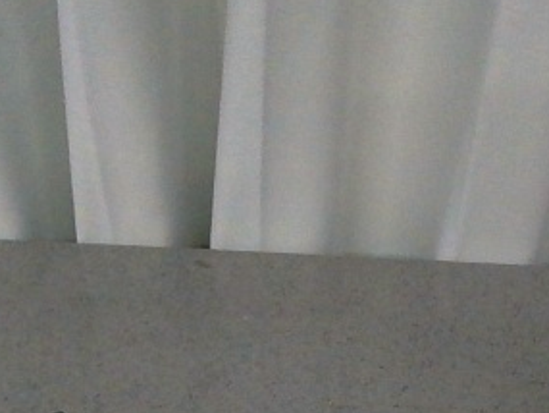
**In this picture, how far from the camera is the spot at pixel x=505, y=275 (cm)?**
66.4 cm

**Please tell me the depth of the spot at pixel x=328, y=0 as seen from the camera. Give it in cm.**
58.2 cm

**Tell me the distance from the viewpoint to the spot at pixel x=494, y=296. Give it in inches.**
24.8 in

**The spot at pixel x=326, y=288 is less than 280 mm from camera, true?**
no

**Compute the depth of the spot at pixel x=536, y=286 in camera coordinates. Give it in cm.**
64.3 cm

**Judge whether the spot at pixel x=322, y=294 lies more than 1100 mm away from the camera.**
no

